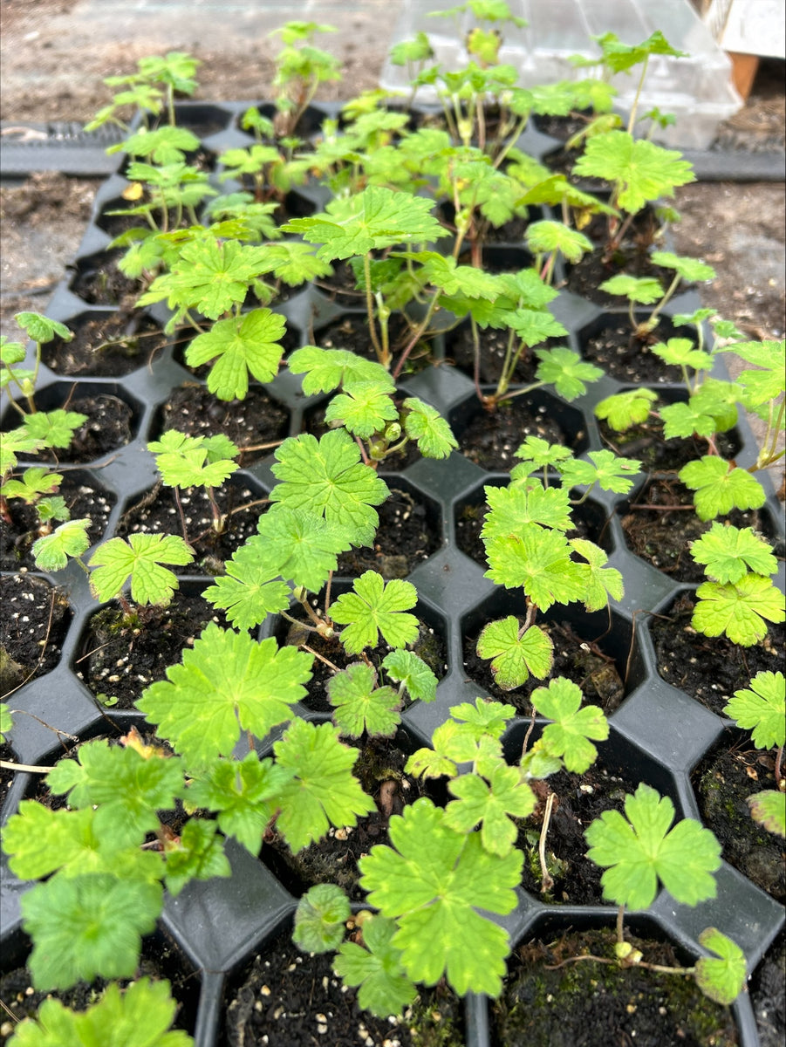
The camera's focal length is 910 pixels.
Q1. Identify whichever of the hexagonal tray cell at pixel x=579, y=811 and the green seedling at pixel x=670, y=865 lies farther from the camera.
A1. The hexagonal tray cell

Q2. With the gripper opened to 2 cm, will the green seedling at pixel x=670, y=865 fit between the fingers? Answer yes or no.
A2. No

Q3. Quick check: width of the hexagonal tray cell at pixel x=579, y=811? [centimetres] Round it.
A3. 5 cm

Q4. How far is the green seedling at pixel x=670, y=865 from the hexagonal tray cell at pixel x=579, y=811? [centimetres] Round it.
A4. 4 cm

